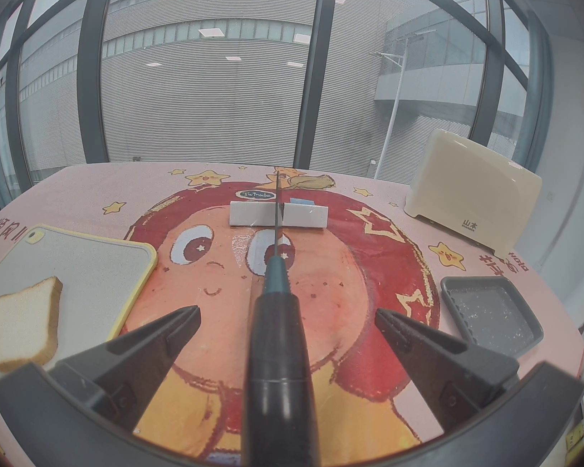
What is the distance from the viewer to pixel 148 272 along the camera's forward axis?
0.136 m

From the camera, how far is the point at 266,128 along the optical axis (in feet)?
2.958

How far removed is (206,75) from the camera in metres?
0.701

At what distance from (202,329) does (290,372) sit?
0.269 feet

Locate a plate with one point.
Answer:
[491,311]

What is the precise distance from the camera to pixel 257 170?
1.303ft

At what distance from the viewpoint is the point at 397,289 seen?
0.167 metres

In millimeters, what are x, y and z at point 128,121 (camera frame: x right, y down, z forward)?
(-950, -628, 732)

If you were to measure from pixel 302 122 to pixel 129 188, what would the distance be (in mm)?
874

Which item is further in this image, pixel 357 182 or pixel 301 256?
pixel 357 182

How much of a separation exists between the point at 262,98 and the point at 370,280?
3.338 ft

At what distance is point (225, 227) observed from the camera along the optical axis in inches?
8.27

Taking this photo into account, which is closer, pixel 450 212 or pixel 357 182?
pixel 450 212

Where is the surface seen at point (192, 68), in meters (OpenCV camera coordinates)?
(-0.514, -0.837, 0.660)

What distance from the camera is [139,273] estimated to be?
5.24 inches

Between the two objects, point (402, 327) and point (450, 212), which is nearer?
point (402, 327)

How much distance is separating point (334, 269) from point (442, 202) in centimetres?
24.9

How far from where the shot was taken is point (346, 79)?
0.753 meters
